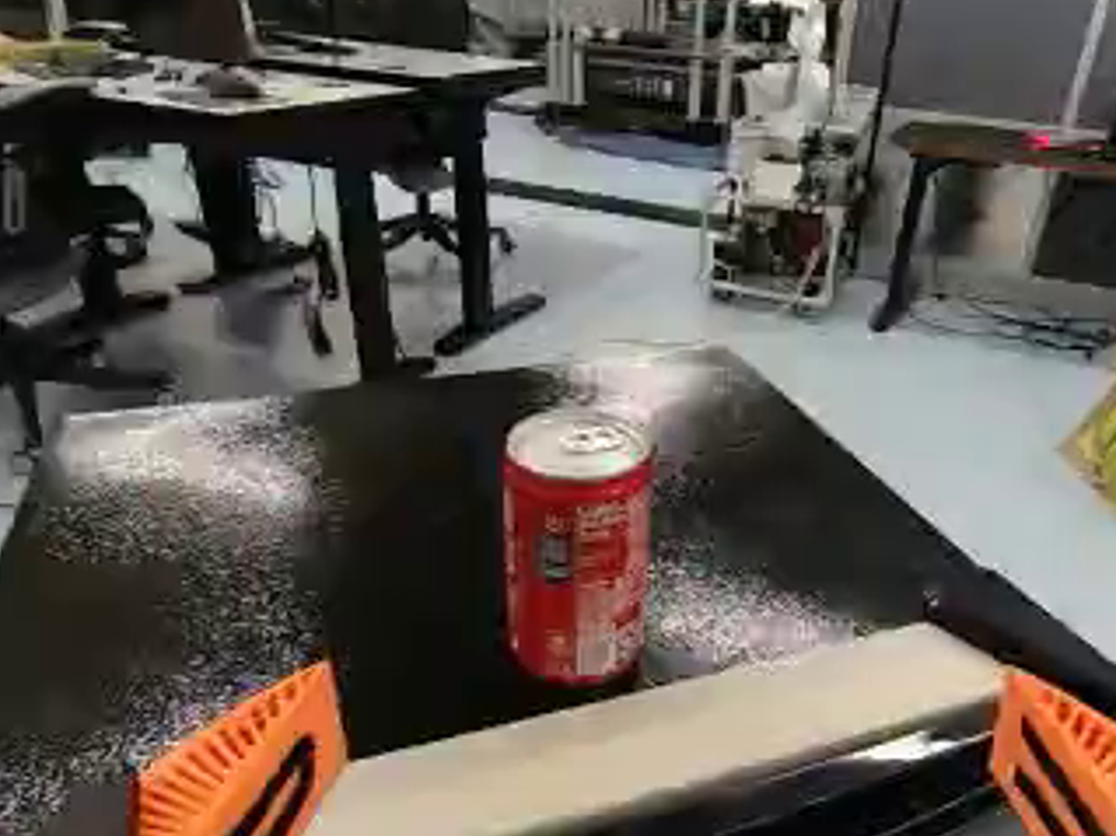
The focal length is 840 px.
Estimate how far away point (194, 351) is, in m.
2.533
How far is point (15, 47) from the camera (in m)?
2.043
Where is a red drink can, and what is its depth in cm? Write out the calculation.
Pixel: (578, 550)
Edges: (505, 545), (648, 545)
Apparent size = 648 − 505 = 143 px
Physical size ≈ 5.5 cm
Depth = focal length × physical size / apparent size = 840 × 5.5 / 143 = 32.3 cm
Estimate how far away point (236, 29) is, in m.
1.974
